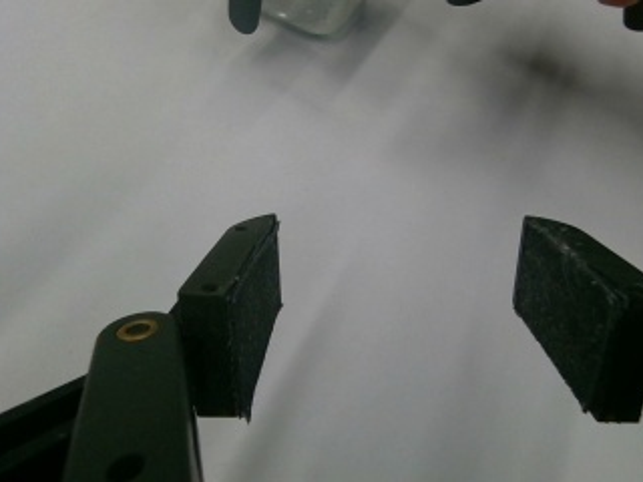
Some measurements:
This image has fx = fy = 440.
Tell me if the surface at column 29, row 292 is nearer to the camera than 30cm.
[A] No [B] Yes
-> B
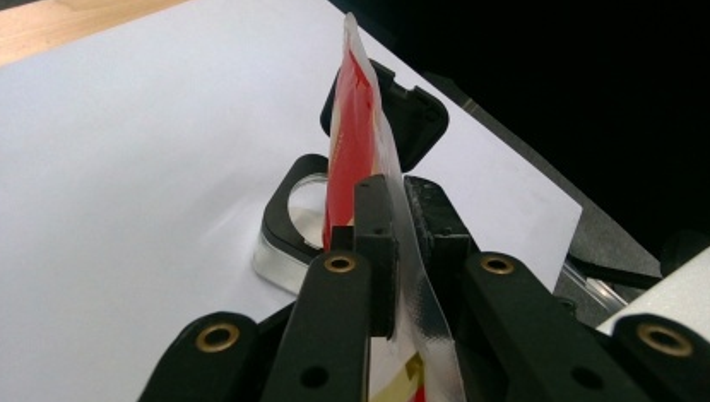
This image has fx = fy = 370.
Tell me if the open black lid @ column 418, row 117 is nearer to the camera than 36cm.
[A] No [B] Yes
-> B
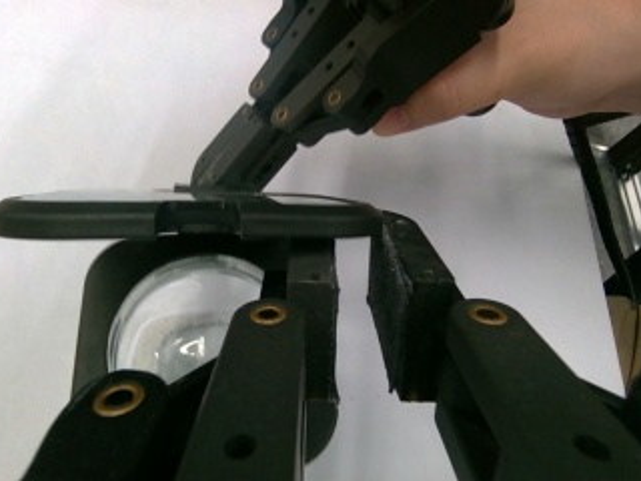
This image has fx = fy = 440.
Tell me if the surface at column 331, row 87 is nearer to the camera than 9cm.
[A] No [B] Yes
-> A
